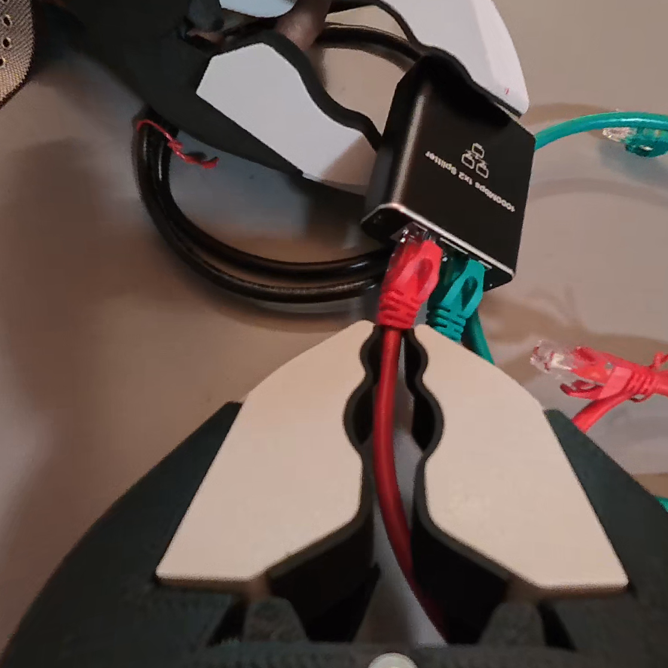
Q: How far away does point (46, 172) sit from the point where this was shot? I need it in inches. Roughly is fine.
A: 8 inches
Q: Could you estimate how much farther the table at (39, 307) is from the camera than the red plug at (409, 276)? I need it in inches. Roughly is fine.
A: 2 inches
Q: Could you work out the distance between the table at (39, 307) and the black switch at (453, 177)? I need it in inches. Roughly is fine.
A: 6 inches
